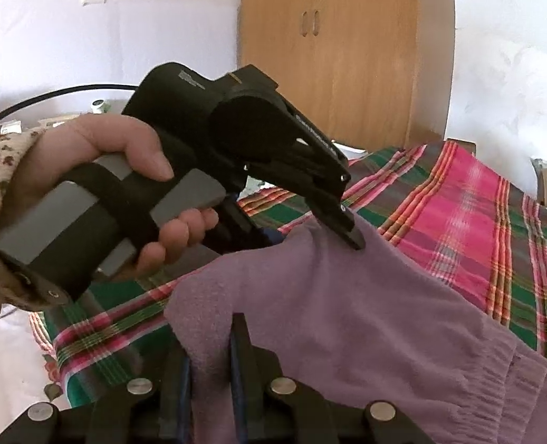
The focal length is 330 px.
If you measured from the camera, would the spot at (272, 212) or the spot at (336, 58) be closer?

The spot at (272, 212)

Which has the larger distance to the camera, the spot at (367, 13) or the spot at (331, 394)?

The spot at (367, 13)

Please tell me the depth of the spot at (6, 359) as seen from the camera.

40.6 centimetres

Distance of the spot at (461, 277) from camera < 55 centimetres?

Yes

the spot at (113, 419) further than 2.3 centimetres from cam

Yes

